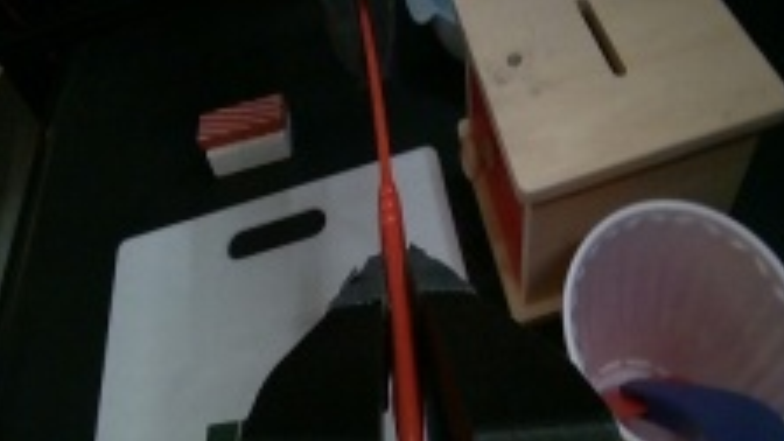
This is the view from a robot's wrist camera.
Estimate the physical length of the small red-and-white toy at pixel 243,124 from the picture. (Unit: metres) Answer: 0.077
